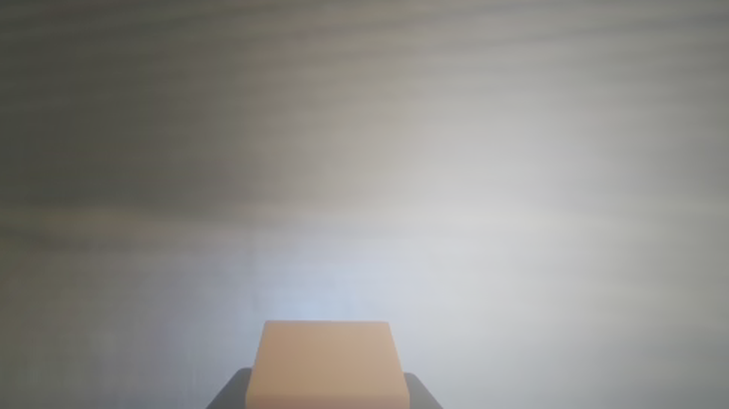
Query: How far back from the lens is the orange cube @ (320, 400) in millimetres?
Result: ~75 mm
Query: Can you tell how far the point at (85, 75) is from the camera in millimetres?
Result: ~151 mm
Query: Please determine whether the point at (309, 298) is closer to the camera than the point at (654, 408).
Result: yes
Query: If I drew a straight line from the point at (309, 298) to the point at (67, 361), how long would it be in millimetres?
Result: ~92 mm
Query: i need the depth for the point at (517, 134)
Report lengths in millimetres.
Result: ~176 mm
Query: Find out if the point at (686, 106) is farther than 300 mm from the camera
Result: no
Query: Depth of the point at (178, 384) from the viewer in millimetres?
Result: ~175 mm
